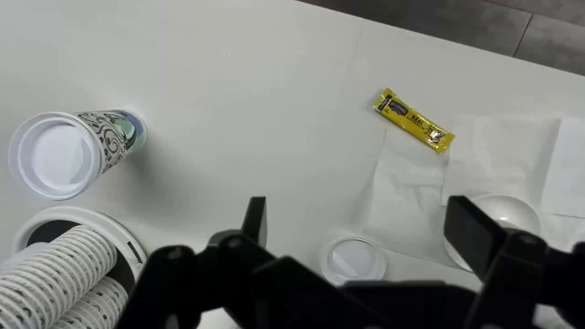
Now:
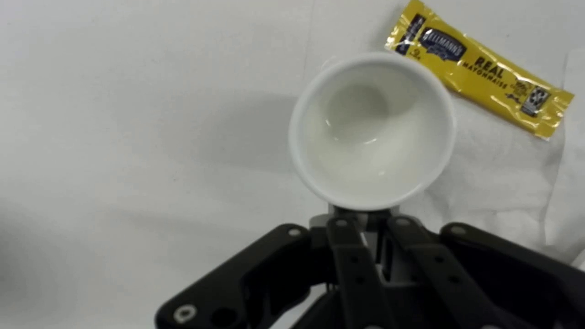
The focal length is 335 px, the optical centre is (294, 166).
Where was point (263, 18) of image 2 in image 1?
[323, 87]
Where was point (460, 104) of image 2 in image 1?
[405, 135]
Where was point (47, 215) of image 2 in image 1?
[199, 164]
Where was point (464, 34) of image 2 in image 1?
[407, 105]
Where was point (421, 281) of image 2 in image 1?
on the gripper
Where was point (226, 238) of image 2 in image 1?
[288, 186]
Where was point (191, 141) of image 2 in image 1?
[280, 136]
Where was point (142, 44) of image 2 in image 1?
[267, 91]
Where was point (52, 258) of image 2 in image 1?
[195, 187]
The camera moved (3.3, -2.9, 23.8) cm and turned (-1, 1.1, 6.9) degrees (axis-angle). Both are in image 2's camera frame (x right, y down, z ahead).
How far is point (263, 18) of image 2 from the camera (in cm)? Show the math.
Same point in image 1: (323, 87)
Lens distortion: small
Corrected for the turn = (323, 87) rotated by (1, -1.1, -6.9) degrees = (307, 78)
Shift in y = 78 − 18 = 60 px
Pixels from centre = 78 − 166 = -88 px
Depth = (focal length × move down − pixels from centre × move ahead) / shift = (335 × (-2.9) − (-88) × 23.8) / 60 = (-971.5 − (-2094.4)) / 60 = 1122.9 / 60 = 18.7 cm
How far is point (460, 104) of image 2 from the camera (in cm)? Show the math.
Same point in image 1: (405, 135)
Lens distortion: small
Corrected for the turn = (405, 135) rotated by (1, -1.1, -6.9) degrees = (393, 117)
Shift in x = 393 − 460 = -67 px
Pixels from centre = 393 − 294 = 99 px
Depth = (focal length × move right − pixels from centre × move ahead) / shift = (335 × 3.3 − 99 × 23.8) / (-67) = (1105.5 − 2356.2) / (-67) = -1250.7 / (-67) = 18.7 cm
